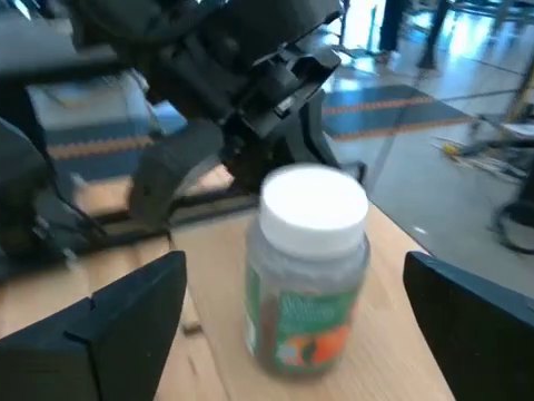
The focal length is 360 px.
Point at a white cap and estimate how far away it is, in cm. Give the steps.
Position in the image: (314, 198)
Edge pixels: (261, 204), (364, 217)
Size in the image = sqrt((364 - 261)^2 + (217 - 204)^2) = 104 px
Physical size ≈ 4.3 cm
Depth = focal length * physical size / size in the image = 360 * 4.3 / 104 = 14.9 cm
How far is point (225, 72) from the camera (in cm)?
19.3
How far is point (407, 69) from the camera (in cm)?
415.6
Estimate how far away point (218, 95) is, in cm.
19.4
